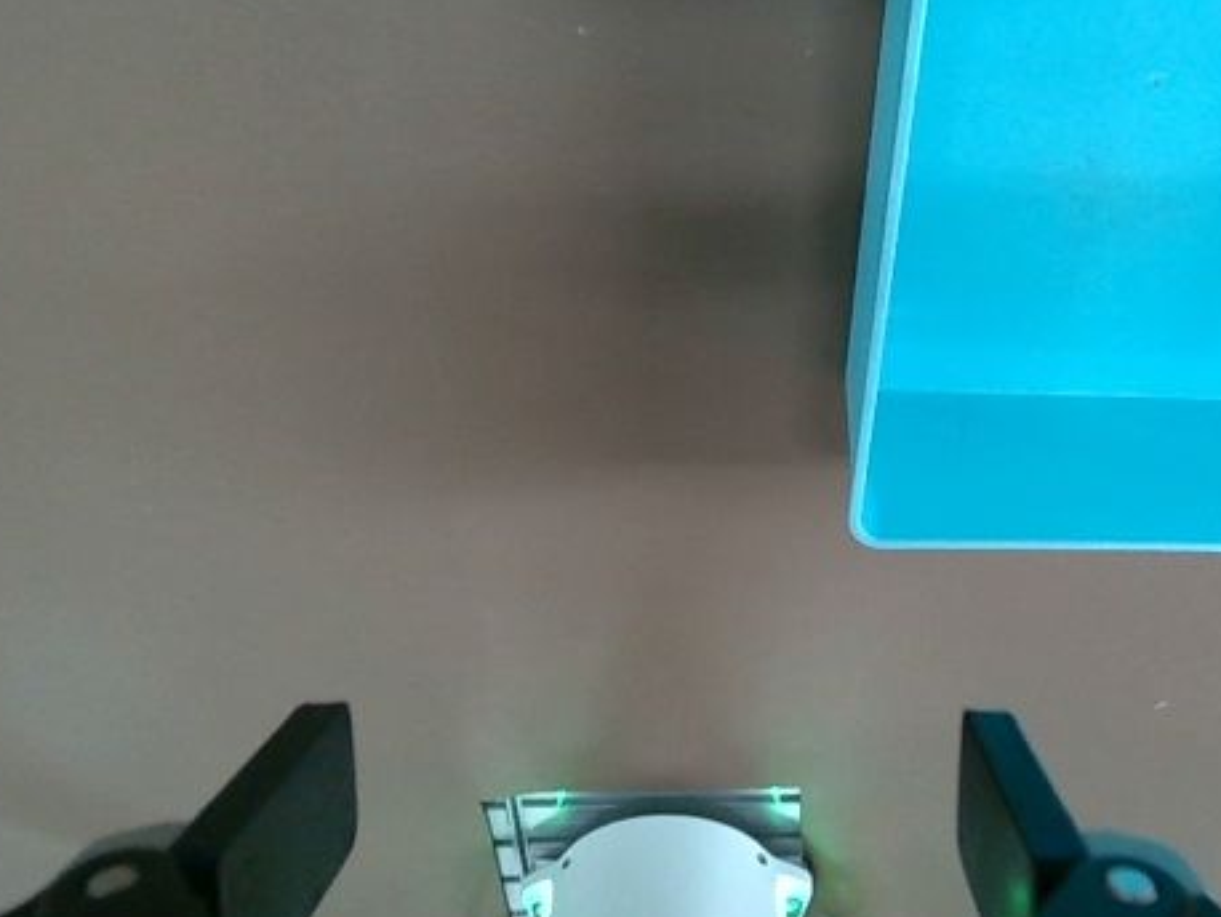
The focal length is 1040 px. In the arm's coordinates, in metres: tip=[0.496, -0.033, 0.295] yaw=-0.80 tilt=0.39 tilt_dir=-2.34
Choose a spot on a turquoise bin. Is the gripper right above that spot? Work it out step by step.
Turquoise bin: pixel (1209, 147)
Where the gripper would land: (688, 156)
Error right in the image ≈ 0.214 m
Error up in the image ≈ 0.001 m
Image right, in the arm's axes = (cos(yaw), sin(yaw)) = (cos(-0.80), sin(-0.80)) = (0.697, -0.717)
Image up, in the arm's axes = (-sin(yaw), cos(yaw)) = (0.717, 0.697)
Move = error right · image right + error up · image up = 0.214 · (0.697, -0.717) + 0.001 · (0.717, 0.697) = (0.150, -0.153) m
Goal = tip + move = (0.496, -0.033) + (0.150, -0.153) = (0.646, -0.186) m
Distance to move = √(0.150² + (-0.153)²) = 0.214 m
Lined up (within 0.02 m)? 0.214 ≥ 0.02, so no
